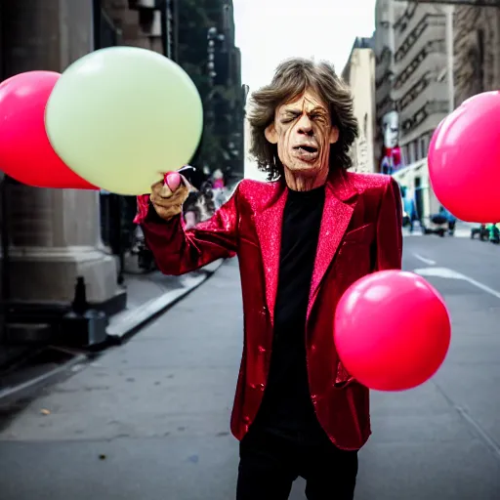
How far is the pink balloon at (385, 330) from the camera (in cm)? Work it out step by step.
Opposite edges: (392, 270), (392, 391)
Physical span ≈ 29.4 cm
Span in pixels = 391 − 270 = 121 px
Focal length ≈ 640 px
Depth = focal length × physical span ÷ span in pixels = 640 × 29.4 ÷ 121 = 155.5 cm
